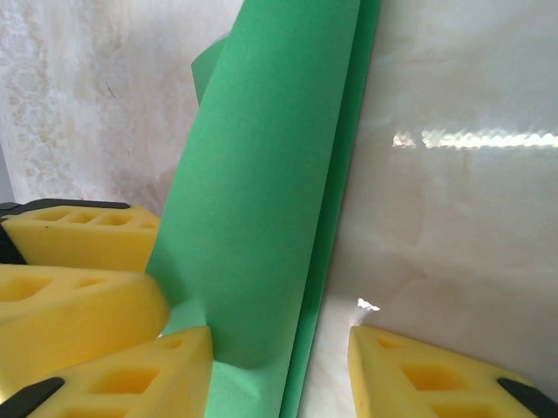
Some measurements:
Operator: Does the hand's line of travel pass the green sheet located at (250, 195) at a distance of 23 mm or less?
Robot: Nope.
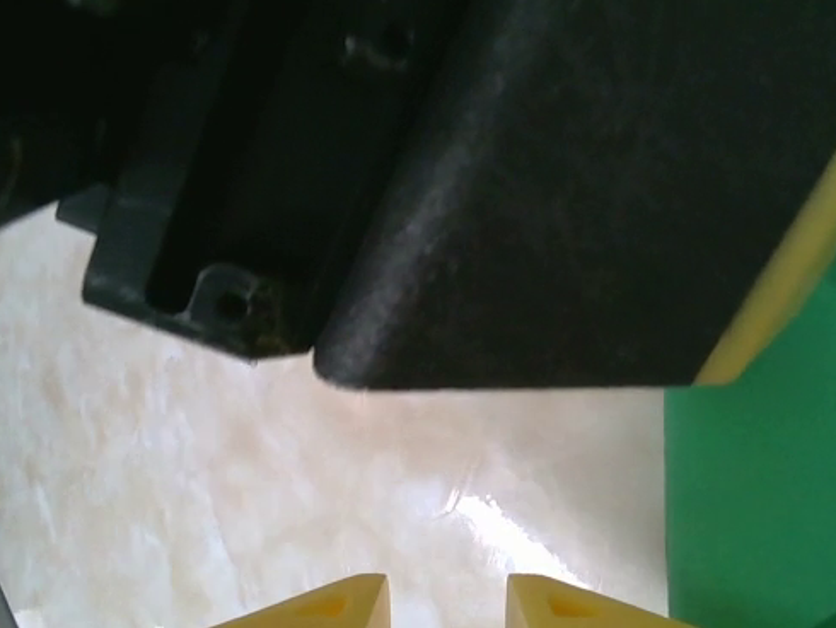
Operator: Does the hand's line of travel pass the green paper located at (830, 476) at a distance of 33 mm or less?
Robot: Nope.
